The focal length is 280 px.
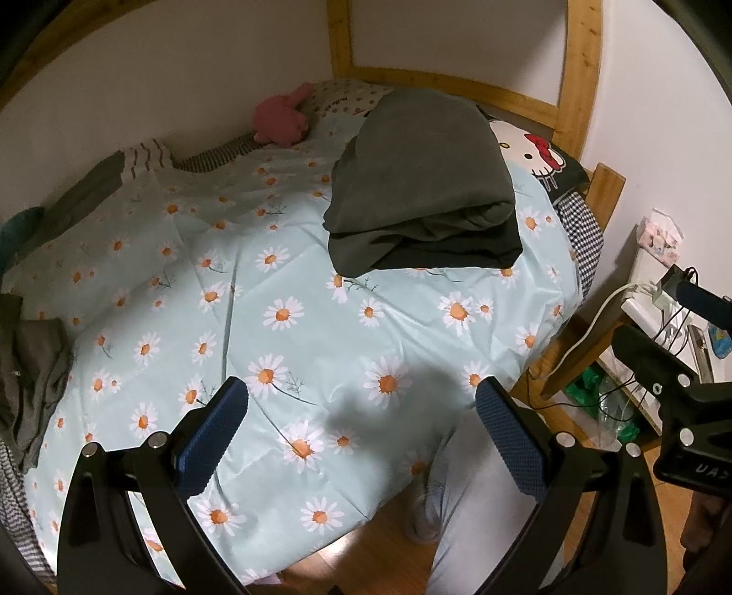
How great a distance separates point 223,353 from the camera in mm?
415

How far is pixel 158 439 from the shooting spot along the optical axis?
0.201ft

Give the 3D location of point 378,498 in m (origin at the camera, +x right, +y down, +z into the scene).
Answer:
(0.026, 0.286, 0.337)

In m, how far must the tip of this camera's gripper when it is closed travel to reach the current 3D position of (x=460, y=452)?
0.274

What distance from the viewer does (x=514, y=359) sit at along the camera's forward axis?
452mm

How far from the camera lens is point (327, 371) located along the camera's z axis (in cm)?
39.8

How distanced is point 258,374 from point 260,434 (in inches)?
3.63

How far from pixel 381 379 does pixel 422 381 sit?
0.207 feet

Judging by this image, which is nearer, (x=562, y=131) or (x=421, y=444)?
(x=421, y=444)

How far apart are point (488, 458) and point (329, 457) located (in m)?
0.210

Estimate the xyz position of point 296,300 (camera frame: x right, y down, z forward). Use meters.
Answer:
(-0.111, -0.007, 0.477)

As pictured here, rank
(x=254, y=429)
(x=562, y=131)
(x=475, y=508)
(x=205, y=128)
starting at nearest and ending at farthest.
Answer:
(x=475, y=508) < (x=254, y=429) < (x=562, y=131) < (x=205, y=128)

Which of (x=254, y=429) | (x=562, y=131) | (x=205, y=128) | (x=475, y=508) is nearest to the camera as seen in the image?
(x=475, y=508)

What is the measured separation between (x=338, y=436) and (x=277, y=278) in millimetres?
310

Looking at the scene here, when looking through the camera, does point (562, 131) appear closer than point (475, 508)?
No

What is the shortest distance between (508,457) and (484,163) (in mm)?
423

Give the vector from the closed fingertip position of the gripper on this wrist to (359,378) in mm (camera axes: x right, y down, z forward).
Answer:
(-1, 73, 264)

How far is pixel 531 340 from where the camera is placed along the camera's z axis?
463 millimetres

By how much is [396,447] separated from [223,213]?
0.684 meters

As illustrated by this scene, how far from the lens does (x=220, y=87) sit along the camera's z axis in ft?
2.773

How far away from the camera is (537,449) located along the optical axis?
0.201 ft

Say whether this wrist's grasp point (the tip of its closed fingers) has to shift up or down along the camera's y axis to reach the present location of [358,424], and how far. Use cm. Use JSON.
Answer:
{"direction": "down", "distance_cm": 13.2}

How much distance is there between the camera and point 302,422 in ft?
1.171

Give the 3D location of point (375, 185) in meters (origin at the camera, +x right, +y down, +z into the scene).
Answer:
(0.024, -0.191, 0.416)

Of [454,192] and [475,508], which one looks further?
[454,192]

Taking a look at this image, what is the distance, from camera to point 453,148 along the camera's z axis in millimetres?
376

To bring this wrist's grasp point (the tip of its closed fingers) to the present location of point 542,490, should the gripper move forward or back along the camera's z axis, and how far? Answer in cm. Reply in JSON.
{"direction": "back", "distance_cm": 7.9}
